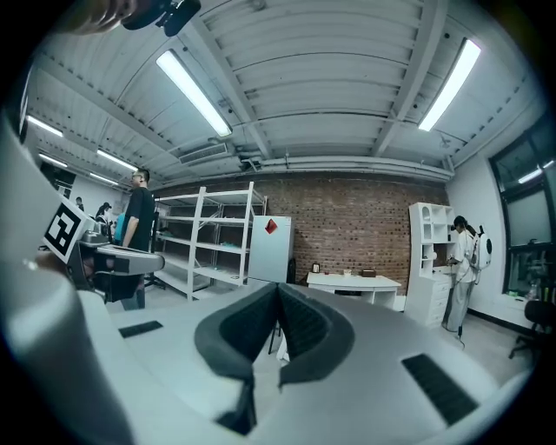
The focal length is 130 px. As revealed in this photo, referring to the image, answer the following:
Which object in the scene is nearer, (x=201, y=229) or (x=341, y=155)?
(x=341, y=155)

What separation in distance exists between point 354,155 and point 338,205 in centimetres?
106.3

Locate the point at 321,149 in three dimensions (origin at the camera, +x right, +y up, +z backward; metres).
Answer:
(0.796, 1.277, -2.127)

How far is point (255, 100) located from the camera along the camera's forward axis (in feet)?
4.267

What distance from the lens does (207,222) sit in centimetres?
207.3

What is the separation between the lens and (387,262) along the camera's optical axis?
5.601ft

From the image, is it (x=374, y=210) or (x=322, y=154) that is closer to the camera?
(x=374, y=210)

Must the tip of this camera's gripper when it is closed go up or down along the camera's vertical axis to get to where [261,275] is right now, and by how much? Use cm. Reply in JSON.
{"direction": "down", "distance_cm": 63.4}

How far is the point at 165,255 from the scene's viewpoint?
2.387 meters

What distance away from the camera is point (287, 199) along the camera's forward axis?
230.8 centimetres

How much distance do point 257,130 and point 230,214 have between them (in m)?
1.571

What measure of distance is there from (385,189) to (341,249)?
1.327 meters

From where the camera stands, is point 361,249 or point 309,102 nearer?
point 309,102

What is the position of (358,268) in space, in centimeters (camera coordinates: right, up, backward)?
(129.9, -75.6, -182.4)

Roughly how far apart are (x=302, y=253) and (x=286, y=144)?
1.898 meters

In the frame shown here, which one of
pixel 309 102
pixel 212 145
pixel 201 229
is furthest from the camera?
pixel 201 229

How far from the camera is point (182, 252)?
2.723 meters

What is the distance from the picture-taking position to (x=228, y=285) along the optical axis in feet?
7.407

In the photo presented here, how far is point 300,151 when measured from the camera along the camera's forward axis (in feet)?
7.380

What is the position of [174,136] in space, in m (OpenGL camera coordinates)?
(-1.878, 1.553, -1.779)

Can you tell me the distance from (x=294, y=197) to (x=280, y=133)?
1.107 metres

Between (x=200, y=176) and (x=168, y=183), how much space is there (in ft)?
4.573

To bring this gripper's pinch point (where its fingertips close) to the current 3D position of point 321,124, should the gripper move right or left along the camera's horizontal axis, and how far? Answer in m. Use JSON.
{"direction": "right", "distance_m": 0.664}

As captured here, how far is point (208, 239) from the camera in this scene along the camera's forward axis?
8.272 ft

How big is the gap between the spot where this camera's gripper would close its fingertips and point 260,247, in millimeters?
1577

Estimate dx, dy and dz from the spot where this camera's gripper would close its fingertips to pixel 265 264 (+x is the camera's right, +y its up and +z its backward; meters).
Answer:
(-0.136, -0.499, -1.484)

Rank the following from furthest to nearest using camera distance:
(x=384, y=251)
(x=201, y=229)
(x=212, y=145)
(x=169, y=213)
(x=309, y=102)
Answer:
(x=169, y=213) → (x=201, y=229) → (x=212, y=145) → (x=384, y=251) → (x=309, y=102)
